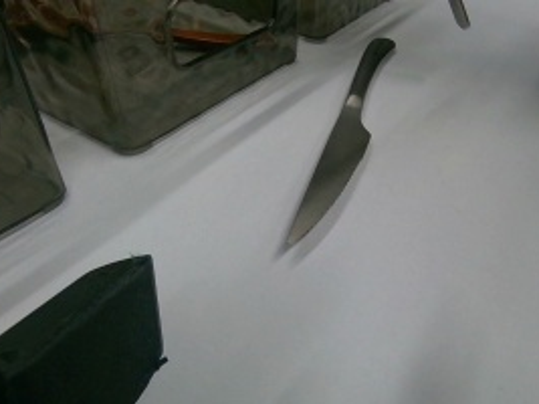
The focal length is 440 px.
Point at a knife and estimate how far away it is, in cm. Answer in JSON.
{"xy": [334, 150], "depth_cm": 22.6}
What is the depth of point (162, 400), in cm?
13.4
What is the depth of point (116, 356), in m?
0.070
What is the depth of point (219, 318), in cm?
15.7
